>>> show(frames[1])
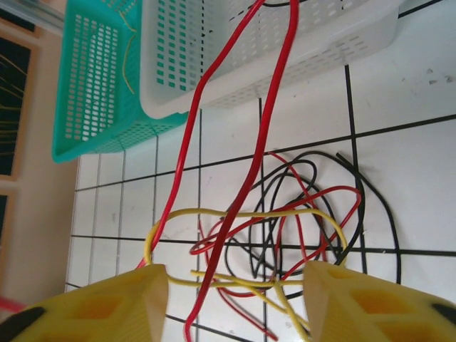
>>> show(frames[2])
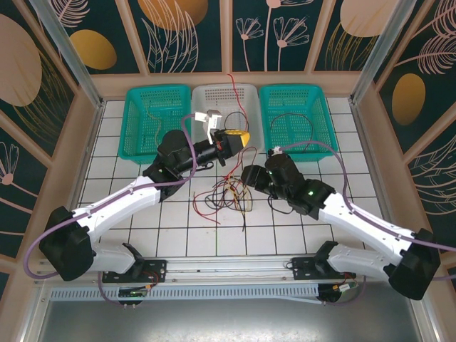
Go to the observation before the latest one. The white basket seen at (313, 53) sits 18.0 centimetres from the camera.
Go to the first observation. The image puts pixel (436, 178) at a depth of 21.0 centimetres.
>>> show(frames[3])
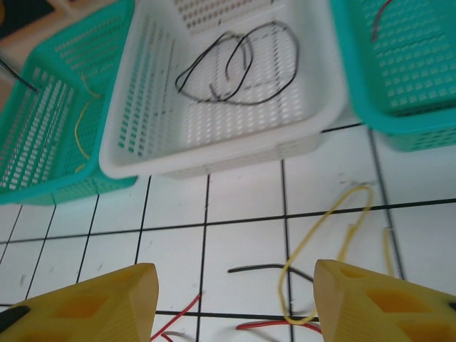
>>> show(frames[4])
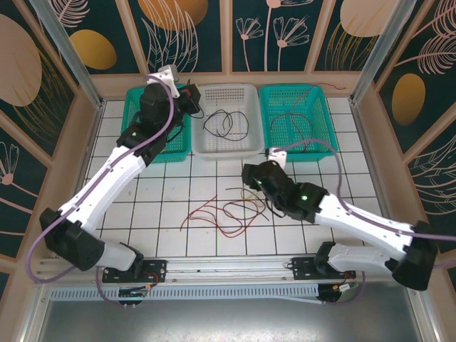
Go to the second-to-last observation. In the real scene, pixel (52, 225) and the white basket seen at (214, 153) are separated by 36.8 centimetres, point to point.
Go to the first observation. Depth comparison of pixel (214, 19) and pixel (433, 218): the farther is pixel (214, 19).
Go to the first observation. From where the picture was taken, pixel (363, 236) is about 23.7 centimetres away.
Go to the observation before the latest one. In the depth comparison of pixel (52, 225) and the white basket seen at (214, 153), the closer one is the white basket seen at (214, 153).
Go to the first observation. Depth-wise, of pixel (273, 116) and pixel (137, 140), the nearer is pixel (273, 116).
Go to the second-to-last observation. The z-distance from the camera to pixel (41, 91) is 53.8 centimetres.
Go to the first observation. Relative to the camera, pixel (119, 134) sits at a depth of 34.7 centimetres.
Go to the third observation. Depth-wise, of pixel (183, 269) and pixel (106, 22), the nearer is pixel (183, 269).
